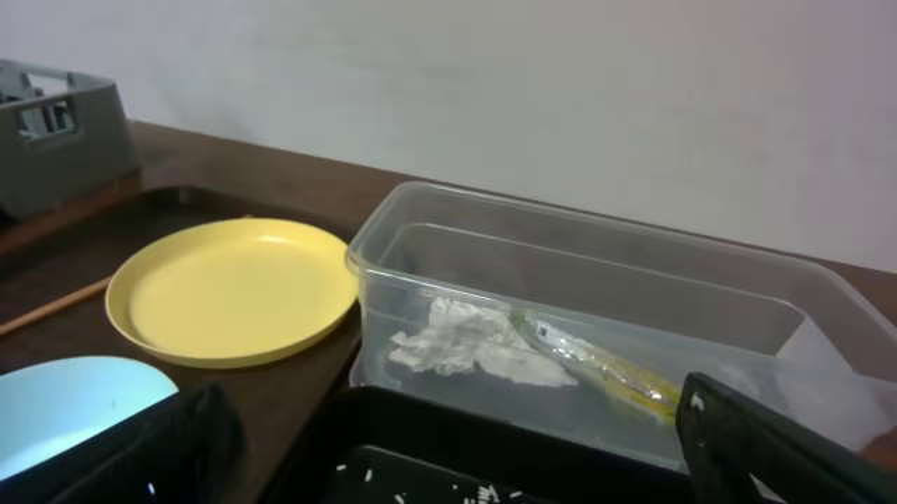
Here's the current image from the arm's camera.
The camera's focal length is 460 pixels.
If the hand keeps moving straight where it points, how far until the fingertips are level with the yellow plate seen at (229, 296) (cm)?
approx. 24.0 cm
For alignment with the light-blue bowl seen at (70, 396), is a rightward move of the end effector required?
no
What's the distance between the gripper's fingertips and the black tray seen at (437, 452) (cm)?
approx. 18.1 cm
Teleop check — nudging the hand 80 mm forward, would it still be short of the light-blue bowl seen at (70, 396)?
yes
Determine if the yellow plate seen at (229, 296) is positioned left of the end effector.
yes
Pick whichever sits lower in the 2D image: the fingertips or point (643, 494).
point (643, 494)
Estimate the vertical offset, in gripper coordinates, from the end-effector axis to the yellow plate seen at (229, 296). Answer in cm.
11.2 cm down
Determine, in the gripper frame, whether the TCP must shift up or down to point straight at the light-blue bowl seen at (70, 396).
down
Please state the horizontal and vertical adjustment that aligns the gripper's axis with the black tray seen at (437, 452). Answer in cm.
0.4 cm left; 14.0 cm down
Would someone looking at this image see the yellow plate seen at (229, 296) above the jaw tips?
yes
